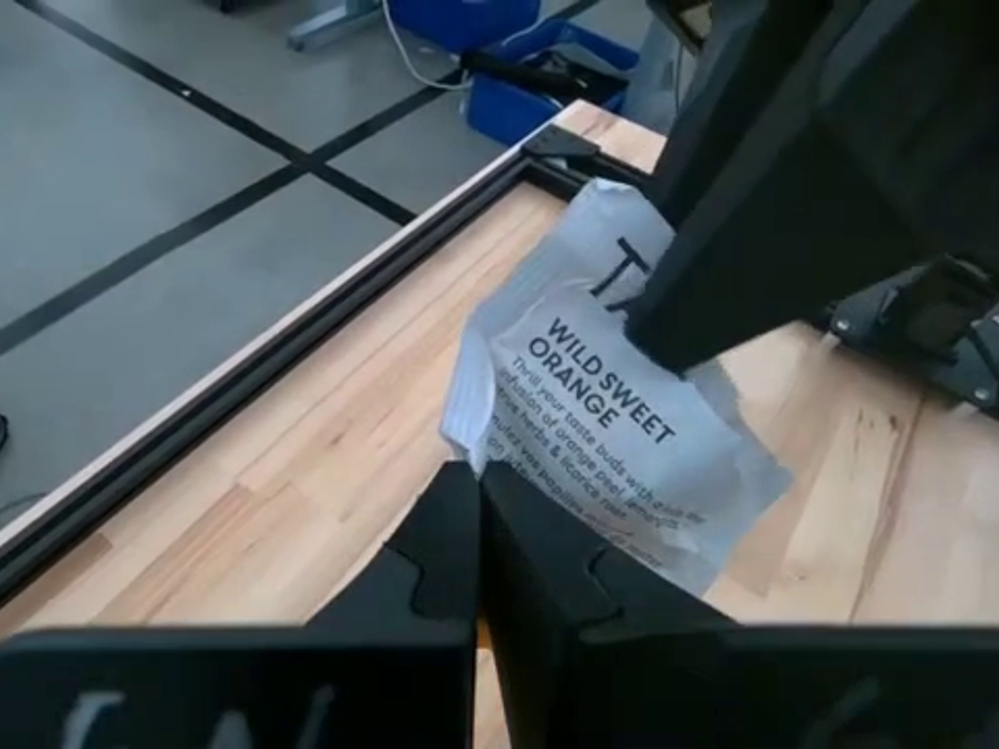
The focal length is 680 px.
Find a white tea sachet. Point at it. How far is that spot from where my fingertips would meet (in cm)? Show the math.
Where the fingertips would meet: pixel (480, 498), depth ≈ 11.0 cm
White tea sachet: pixel (621, 417), depth ≈ 10.6 cm
Forward = object depth − fingertip depth = 10.6 − 11.0 = -0.4 cm
Right of the fingertips ≈ 2.2 cm
Down from the fingertips ≈ -1.3 cm
Total distance = √(forward² + right² + down²) = √((-0.4)² + 2.2² + (-1.3)²) = 2.6 cm
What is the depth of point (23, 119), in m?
2.09
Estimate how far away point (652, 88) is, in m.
2.17
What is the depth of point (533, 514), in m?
0.08
